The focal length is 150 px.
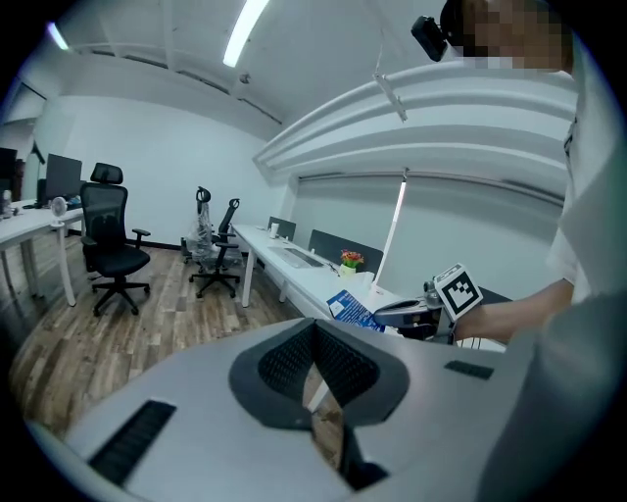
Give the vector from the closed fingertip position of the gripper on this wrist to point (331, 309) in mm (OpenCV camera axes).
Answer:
(24, 60, 150)

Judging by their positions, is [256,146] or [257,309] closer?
[257,309]

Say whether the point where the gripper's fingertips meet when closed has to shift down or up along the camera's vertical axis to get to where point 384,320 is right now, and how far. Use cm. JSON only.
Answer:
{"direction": "down", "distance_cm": 8.5}

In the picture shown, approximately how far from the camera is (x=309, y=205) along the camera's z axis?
7.232 ft

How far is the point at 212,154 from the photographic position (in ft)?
6.864

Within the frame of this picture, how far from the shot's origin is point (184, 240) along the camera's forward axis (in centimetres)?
207.1

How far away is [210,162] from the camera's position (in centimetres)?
211.7

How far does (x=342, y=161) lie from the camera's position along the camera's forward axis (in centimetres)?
152.5

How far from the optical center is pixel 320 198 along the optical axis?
79.65 inches

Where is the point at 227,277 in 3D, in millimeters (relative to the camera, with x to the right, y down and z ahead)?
(-1156, 405, 1800)

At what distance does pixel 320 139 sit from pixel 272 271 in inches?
84.49

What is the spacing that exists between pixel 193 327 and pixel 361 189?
2.113 m

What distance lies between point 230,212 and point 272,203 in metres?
0.837

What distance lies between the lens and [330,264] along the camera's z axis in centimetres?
128.0

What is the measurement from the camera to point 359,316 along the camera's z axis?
0.265m

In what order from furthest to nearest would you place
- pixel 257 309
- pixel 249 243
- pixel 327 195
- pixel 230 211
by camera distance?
pixel 230 211, pixel 327 195, pixel 257 309, pixel 249 243

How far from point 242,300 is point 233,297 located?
15.7 cm

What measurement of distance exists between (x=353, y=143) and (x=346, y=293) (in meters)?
1.620

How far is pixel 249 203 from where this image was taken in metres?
2.771

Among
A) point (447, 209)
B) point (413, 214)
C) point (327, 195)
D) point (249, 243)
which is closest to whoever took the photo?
point (447, 209)

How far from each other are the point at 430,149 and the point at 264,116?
324.7 centimetres

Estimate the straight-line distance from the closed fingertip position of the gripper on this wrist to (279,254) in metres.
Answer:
1.053

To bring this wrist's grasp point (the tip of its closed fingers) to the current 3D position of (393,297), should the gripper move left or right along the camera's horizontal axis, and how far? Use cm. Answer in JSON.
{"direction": "right", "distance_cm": 49.7}

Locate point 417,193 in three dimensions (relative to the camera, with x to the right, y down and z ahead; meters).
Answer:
(0.896, -0.469, 1.091)

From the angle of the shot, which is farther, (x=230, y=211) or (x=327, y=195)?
(x=230, y=211)

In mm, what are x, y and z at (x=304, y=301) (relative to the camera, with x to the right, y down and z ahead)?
(-135, 720, 1913)
